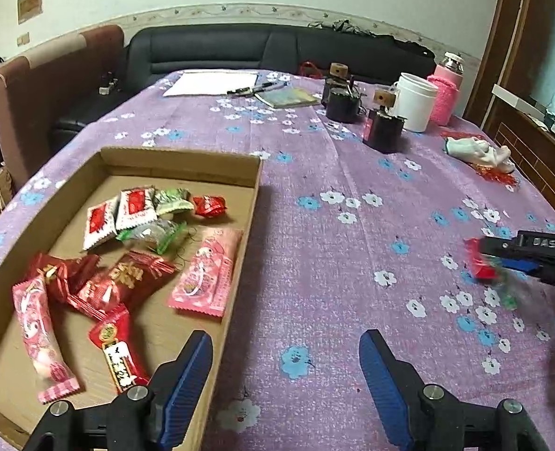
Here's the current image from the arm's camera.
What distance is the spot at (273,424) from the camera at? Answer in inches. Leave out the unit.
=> 5.6
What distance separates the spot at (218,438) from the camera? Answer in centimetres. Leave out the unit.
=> 13.2
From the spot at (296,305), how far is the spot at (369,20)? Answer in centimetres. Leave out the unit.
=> 177.3
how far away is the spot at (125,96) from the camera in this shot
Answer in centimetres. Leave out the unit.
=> 125.6
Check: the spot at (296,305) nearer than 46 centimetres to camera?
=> Yes.
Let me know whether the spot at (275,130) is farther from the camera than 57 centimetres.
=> No.
